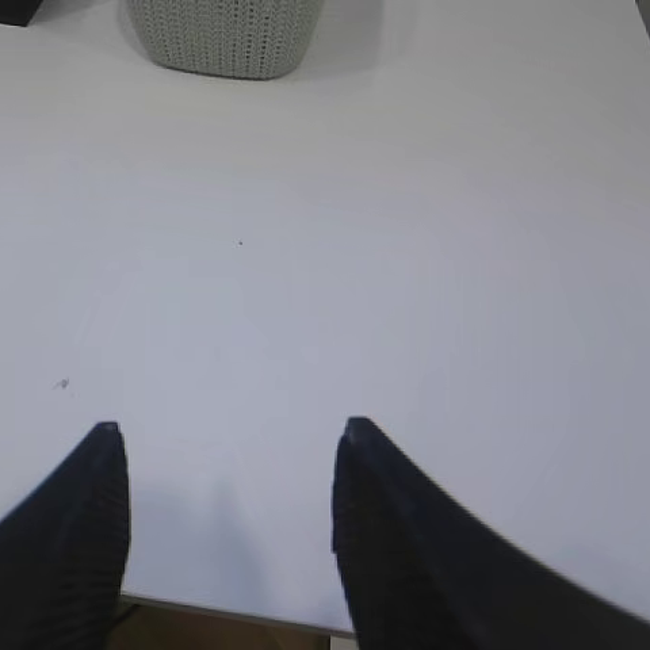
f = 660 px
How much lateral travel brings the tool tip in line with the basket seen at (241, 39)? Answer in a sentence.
I'd say 18 mm right.
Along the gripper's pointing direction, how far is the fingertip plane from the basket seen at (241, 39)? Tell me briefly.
Close to 406 mm.
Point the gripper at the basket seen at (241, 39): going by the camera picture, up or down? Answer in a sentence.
The answer is up.
